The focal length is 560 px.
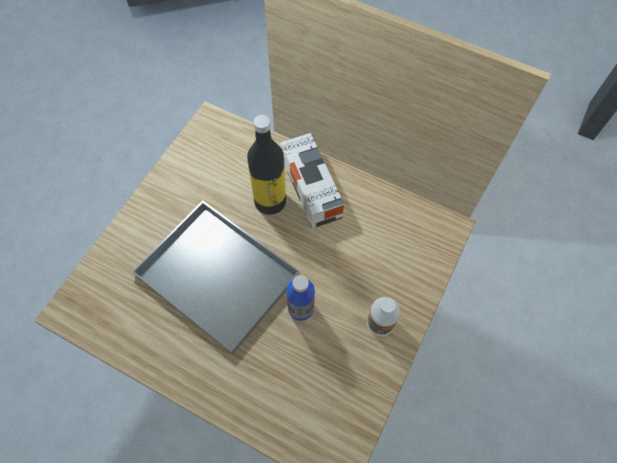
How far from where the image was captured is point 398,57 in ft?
4.822

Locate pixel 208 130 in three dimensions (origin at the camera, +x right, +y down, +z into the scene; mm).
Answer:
(-252, -255, 1411)

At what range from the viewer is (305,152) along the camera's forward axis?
1.300m

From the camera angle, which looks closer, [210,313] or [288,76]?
[210,313]

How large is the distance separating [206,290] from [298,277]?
25.2 cm

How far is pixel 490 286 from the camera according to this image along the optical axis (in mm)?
1927

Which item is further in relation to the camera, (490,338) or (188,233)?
(490,338)

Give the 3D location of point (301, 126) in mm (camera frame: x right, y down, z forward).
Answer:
(-26, -367, 1954)

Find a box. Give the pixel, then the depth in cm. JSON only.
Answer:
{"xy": [311, 180], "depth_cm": 126.6}

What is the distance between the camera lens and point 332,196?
4.096 feet

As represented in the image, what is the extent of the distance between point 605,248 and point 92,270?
171.2cm

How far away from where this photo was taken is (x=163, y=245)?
49.37 inches

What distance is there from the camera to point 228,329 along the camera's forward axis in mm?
1179

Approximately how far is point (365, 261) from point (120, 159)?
1277 mm

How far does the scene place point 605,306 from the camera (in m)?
1.898

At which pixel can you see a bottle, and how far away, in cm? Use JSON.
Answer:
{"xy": [267, 170], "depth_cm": 113.7}

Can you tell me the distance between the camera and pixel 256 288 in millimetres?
1220

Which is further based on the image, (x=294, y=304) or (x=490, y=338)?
(x=490, y=338)

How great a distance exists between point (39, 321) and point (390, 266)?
0.763 meters
